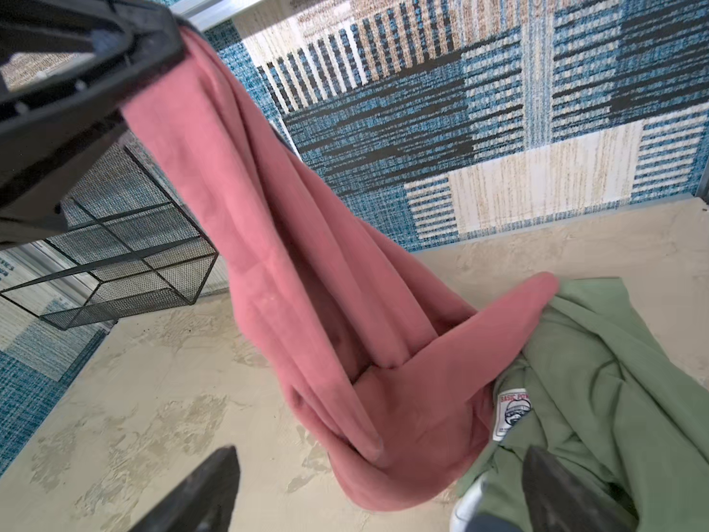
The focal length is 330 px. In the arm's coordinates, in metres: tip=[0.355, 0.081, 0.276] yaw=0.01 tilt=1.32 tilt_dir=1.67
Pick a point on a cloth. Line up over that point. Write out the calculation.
Cloth: pixel (629, 424)
Spot straight below the gripper: below the picture
Error right in the picture ≈ 0.127 m
Error up in the picture ≈ 0.067 m
Picture right, in the arm's axes = (cos(yaw), sin(yaw)) = (cos(0.01), sin(0.01)) = (1.000, 0.010)
Picture up, in the arm's axes = (-sin(yaw), cos(yaw)) = (-0.010, 1.000)
Move = error right · picture right + error up · picture up = 0.127 · (1.000, 0.010) + 0.067 · (-0.010, 1.000) = (0.126, 0.068) m
Target = tip + move = (0.355, 0.081) + (0.126, 0.068) = (0.481, 0.149) m
Distance to move = √(0.126² + 0.068²) = 0.143 m
Lined up to begin with (within 0.02 m)? 0.143 ≥ 0.02, so no
